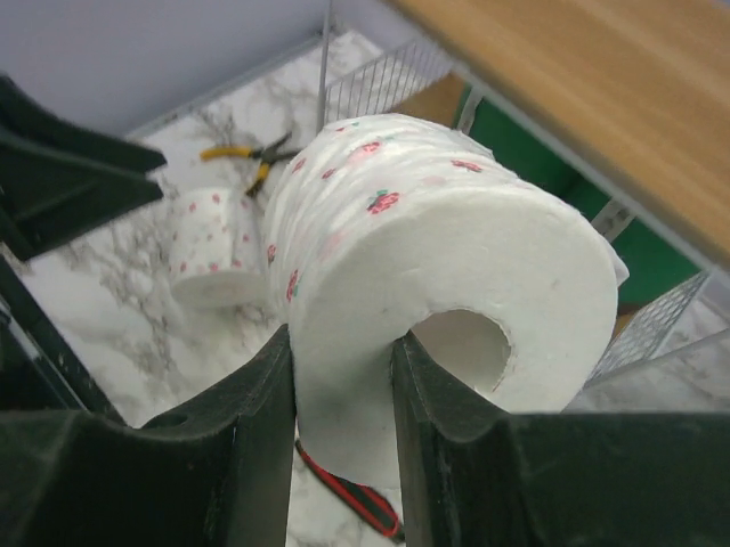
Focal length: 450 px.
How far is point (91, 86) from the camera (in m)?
0.640
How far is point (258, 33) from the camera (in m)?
0.793
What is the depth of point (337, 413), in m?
0.130
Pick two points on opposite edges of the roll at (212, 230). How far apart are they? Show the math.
True span: about 15.0 cm
Endpoints: (209, 188), (219, 307)
Span in pixels = sqrt((219 - 209)^2 + (307 - 188)^2) = 119 px
